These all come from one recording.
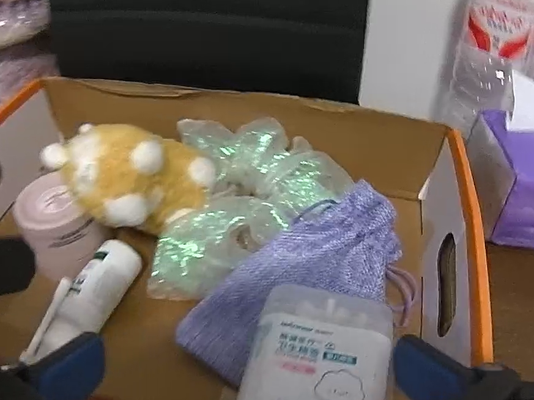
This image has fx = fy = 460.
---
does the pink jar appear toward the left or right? left
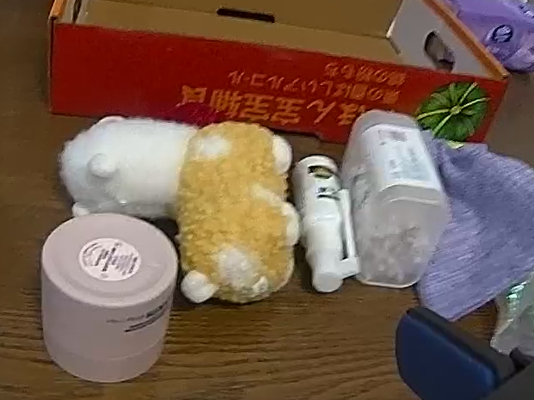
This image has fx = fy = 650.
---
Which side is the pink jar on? left
